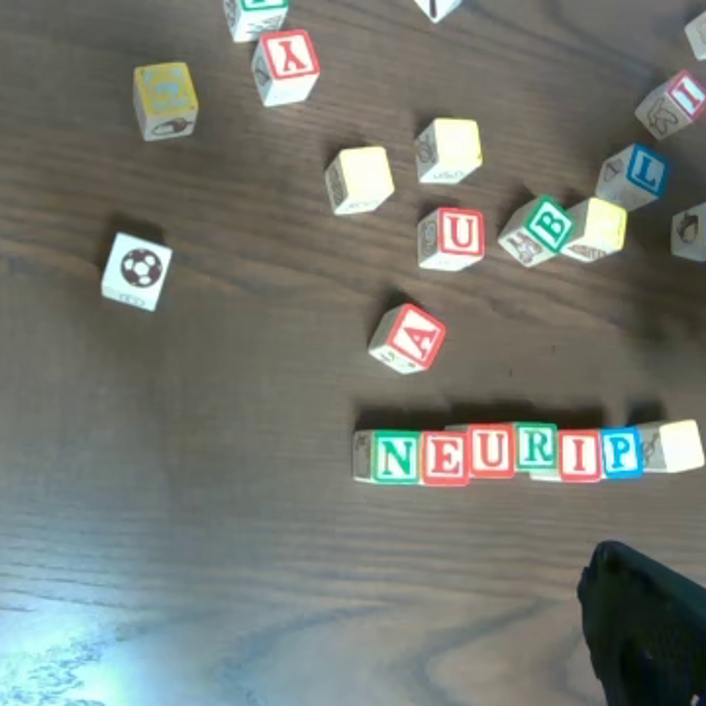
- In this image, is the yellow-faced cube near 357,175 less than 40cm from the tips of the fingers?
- yes
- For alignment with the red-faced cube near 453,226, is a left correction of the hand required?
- no
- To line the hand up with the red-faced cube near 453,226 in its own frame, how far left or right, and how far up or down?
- 10.8cm to the right, 2.8cm down
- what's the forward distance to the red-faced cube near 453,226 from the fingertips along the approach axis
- 31.2cm
